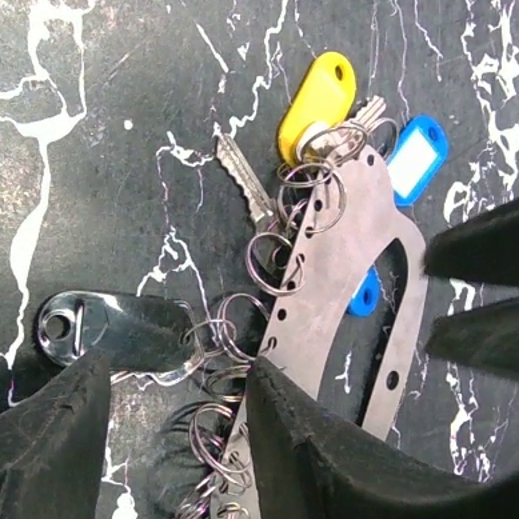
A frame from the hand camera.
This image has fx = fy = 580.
If the image is read out row by row starting from the top, is the black-headed key at (111,330) reached after the blue-headed key at (418,159)?
(a) yes
(b) no
(a)
Sweeping your eyes across this photo in one direction, from which side, right or left, should you start so that the yellow-headed key at (318,91) is seen before the black-headed key at (111,330)?
(a) right
(b) left
(a)
Should I advise someone starting from the blue-headed key at (418,159) to search to the left in the image for the black-headed key at (111,330)?
(a) no
(b) yes
(b)
Suppose the image is rotated 180 degrees. Which of the black-headed key at (111,330) or the blue-headed key at (418,159) would end up nearer the bottom edge?
(a) the black-headed key
(b) the blue-headed key
(b)
After swapping the positions of the blue-headed key at (418,159) and the yellow-headed key at (318,91) in an editor, which side of the yellow-headed key at (318,91) is the blue-headed key at (418,159) on, right or left?
(a) left
(b) right
(a)
